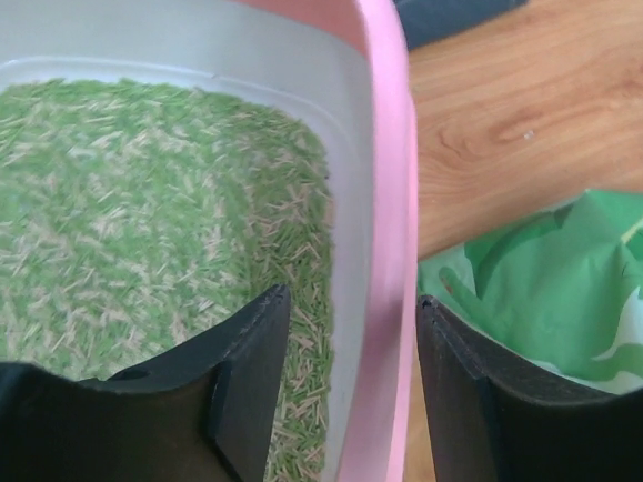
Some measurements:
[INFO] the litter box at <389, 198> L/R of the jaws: Right.
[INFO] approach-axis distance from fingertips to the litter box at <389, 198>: 2.6 centimetres.
